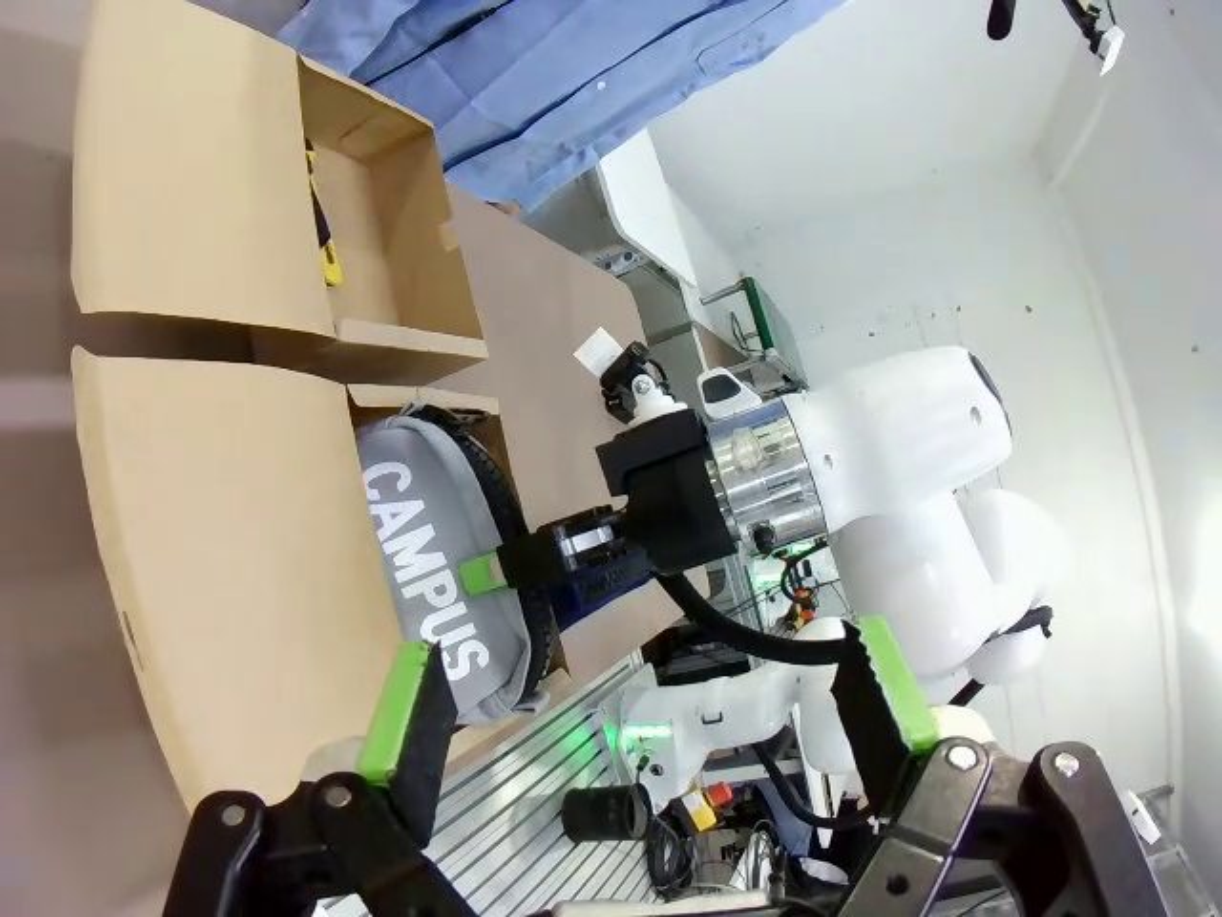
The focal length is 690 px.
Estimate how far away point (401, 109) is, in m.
0.539
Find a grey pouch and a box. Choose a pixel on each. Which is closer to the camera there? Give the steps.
Grey pouch: pixel (430, 505), depth ≈ 44.6 cm
Box: pixel (197, 109), depth ≈ 31.7 cm
Depths: 31.7 < 44.6
Closer: box
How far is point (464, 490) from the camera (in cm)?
44.9
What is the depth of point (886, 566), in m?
0.411
